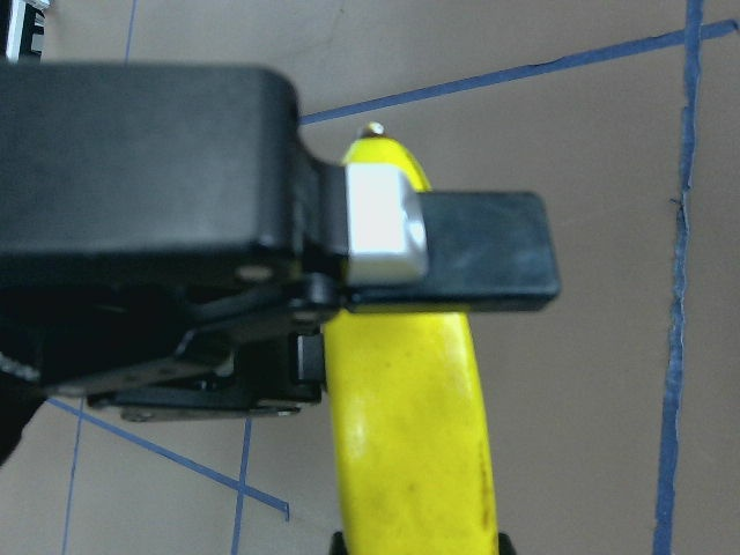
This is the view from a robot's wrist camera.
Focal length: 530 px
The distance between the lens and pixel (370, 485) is 124 mm.
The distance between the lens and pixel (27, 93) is 74 mm.
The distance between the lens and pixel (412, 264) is 94 mm.
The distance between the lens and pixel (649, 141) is 354 mm.
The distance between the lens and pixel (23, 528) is 909 mm.
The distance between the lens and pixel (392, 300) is 98 mm.
